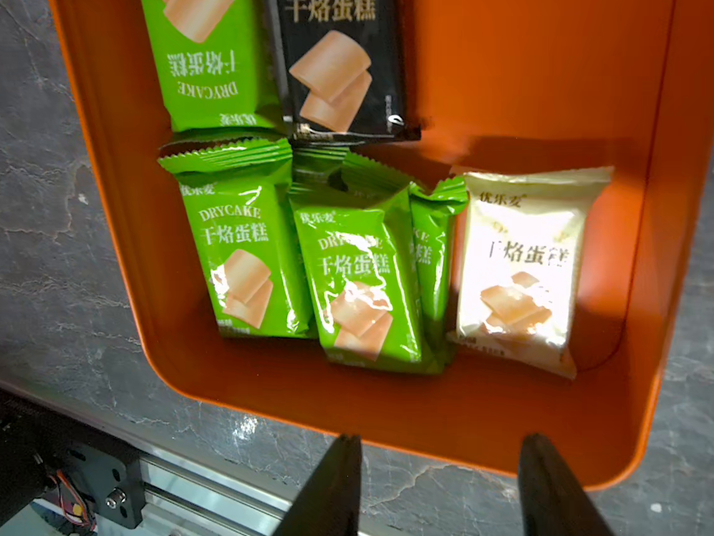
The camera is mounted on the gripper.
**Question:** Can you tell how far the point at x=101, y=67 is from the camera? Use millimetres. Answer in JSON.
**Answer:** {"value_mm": 159}

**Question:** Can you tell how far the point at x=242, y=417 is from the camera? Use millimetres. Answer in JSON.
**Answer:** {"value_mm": 284}

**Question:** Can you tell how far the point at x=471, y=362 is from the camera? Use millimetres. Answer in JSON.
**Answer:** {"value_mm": 179}

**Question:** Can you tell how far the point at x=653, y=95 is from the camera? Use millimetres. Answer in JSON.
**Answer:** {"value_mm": 122}

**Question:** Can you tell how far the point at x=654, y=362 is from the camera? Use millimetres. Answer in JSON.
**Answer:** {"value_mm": 105}

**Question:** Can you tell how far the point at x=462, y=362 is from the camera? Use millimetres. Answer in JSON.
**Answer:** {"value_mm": 181}

